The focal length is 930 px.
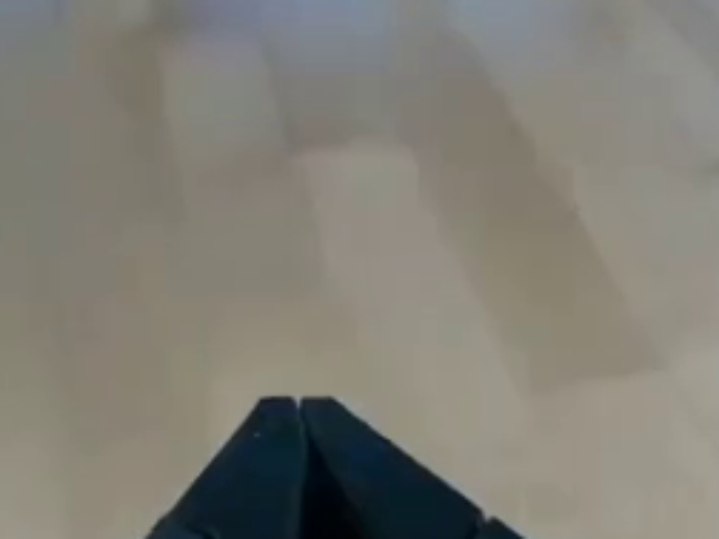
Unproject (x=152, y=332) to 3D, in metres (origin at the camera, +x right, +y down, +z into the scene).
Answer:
(-0.068, 0.021, 0.297)

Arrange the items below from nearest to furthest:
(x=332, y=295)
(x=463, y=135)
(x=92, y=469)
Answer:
1. (x=92, y=469)
2. (x=332, y=295)
3. (x=463, y=135)

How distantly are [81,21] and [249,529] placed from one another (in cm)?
41.5

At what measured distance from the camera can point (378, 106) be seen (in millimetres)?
389

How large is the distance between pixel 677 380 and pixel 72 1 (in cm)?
33.4

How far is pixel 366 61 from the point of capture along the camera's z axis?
0.414m

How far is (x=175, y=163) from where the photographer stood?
36.0 centimetres

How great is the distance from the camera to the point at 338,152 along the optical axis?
0.368m

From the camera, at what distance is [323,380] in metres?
0.285

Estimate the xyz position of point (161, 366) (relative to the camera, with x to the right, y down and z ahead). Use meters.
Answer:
(-0.063, 0.031, 0.286)

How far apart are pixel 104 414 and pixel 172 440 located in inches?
0.94

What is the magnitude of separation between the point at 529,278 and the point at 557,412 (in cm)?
5.6

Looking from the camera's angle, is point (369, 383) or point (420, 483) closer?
point (420, 483)

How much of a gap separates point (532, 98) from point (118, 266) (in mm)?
186

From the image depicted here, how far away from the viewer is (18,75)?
0.405 m

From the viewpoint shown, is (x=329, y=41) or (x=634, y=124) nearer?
(x=634, y=124)

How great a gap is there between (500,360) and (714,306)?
0.240 feet

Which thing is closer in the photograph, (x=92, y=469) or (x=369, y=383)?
(x=92, y=469)

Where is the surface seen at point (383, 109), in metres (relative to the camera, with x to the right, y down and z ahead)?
(0.008, -0.066, 0.388)

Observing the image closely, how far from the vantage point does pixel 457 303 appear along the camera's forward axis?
1.018ft

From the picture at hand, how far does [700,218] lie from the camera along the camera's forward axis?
1.129ft

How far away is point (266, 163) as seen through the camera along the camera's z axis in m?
0.361

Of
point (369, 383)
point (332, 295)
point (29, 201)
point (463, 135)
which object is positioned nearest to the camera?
point (369, 383)
